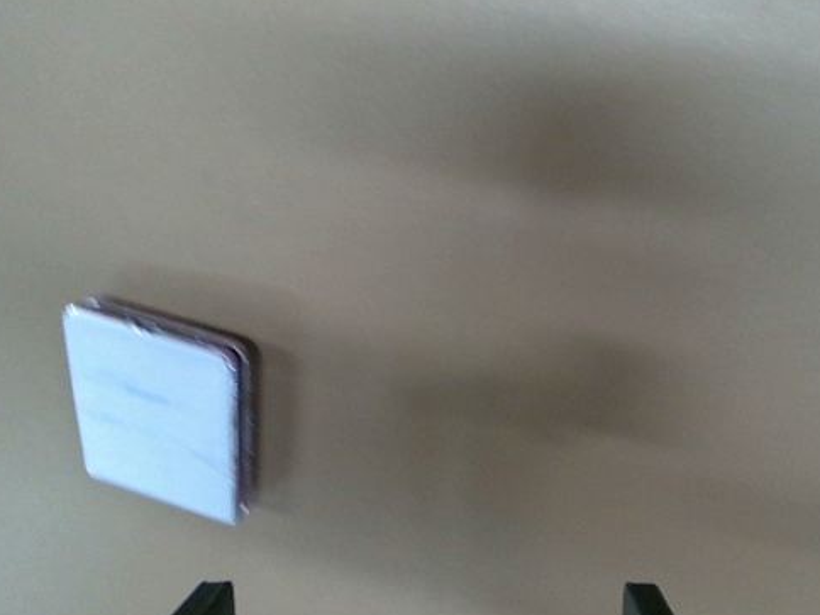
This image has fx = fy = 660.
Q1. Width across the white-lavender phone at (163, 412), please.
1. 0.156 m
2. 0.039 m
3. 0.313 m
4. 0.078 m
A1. 4. 0.078 m

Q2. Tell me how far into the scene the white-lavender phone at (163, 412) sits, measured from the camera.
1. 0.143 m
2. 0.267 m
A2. 2. 0.267 m

